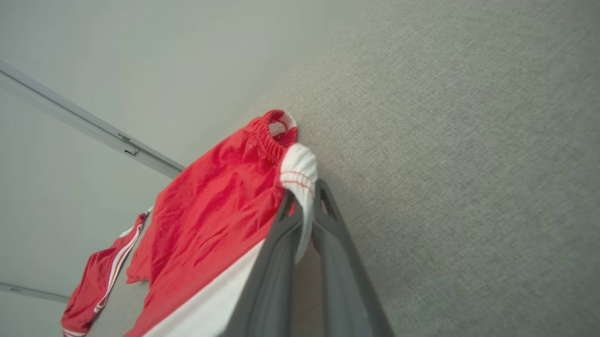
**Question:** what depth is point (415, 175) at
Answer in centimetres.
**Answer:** That's 14.7 cm.

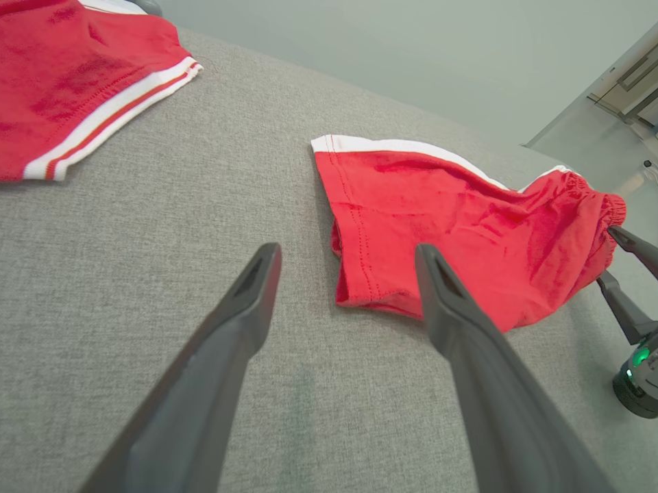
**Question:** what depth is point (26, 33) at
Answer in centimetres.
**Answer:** That's 15.4 cm.

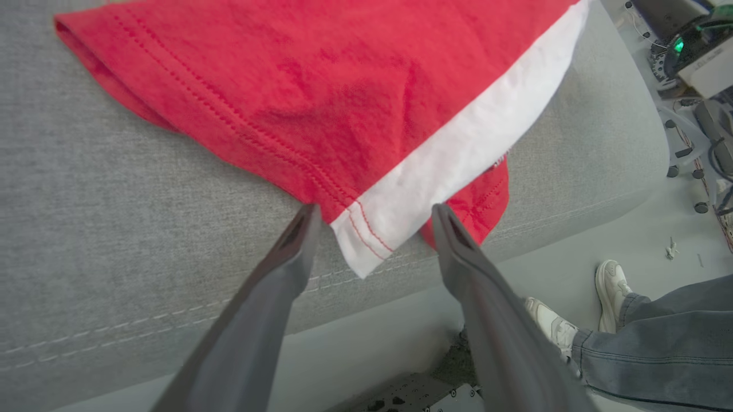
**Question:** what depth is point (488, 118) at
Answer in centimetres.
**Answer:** That's 10.4 cm.

